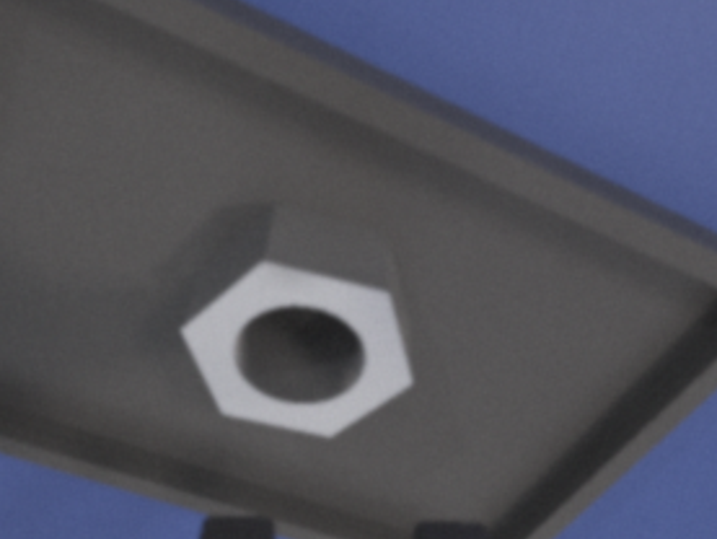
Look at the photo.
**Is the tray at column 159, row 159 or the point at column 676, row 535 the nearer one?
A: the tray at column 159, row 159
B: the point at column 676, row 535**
A

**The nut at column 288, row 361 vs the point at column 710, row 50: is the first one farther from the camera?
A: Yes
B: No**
A

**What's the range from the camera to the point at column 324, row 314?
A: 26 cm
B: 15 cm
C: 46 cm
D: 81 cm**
B

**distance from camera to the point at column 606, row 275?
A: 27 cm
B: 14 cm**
B

